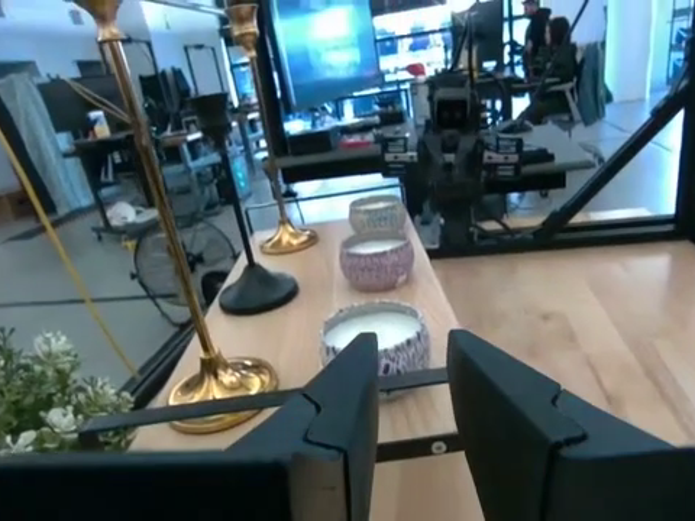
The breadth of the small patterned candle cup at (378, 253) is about 5.9 centimeters.
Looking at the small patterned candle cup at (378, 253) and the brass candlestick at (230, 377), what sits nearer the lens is the brass candlestick.
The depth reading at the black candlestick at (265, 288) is 38.8 centimeters.
